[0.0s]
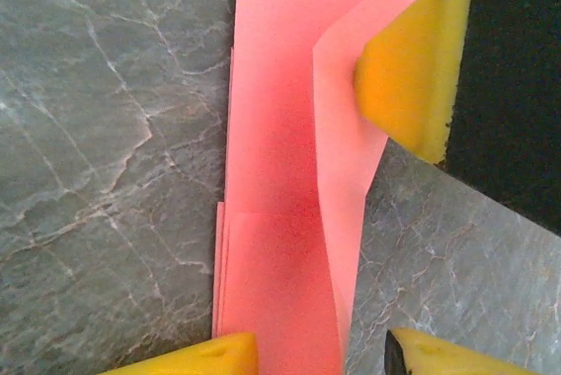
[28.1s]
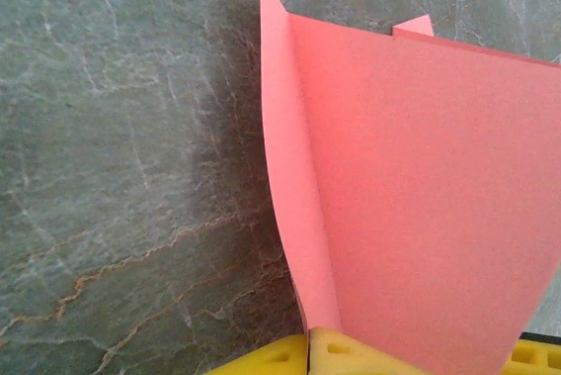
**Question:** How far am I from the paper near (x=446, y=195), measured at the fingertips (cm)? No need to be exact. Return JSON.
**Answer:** {"estimate_cm": 5}

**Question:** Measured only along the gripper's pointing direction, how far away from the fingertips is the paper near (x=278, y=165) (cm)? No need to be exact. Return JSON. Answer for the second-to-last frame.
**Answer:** {"estimate_cm": 3}

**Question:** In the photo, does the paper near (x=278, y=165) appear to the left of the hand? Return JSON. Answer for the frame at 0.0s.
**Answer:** {"estimate": true}

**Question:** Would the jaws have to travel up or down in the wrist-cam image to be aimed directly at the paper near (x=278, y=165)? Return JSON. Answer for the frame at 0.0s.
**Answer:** {"estimate": "up"}

